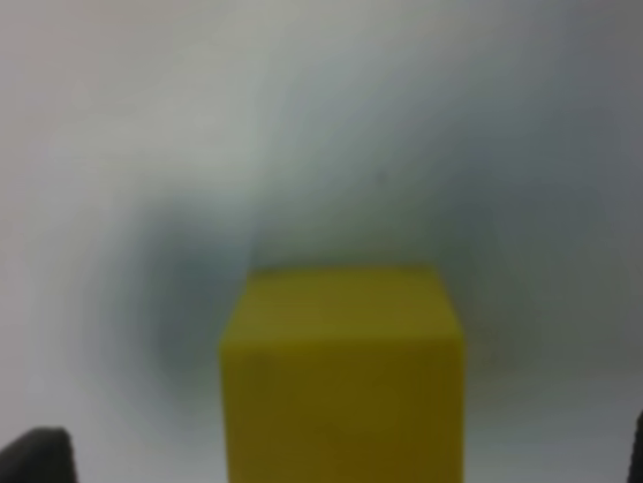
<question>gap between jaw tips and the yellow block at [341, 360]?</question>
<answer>approx 1.9 centimetres</answer>
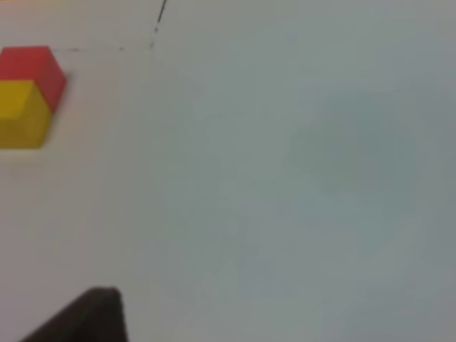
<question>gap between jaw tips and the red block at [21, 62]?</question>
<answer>approx 43.9 centimetres</answer>
